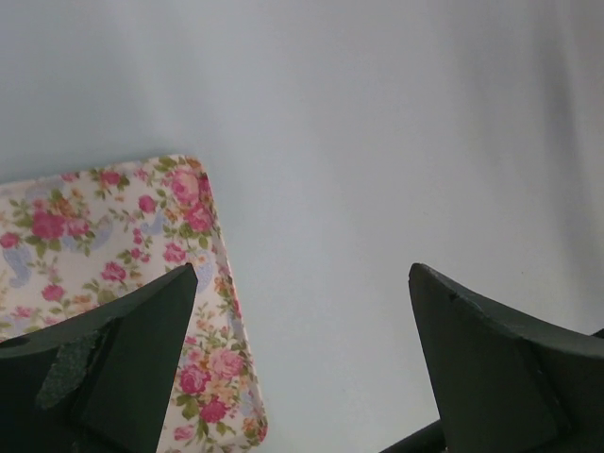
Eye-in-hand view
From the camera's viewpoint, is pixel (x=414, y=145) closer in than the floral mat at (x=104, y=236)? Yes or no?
no

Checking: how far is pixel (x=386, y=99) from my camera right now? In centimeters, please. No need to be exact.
39

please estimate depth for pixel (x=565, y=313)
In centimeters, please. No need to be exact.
50

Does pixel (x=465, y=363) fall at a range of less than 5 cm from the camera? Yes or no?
no

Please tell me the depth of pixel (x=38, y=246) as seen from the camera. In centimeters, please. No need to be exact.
30

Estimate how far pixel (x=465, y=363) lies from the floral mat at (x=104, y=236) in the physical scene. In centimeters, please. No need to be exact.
31

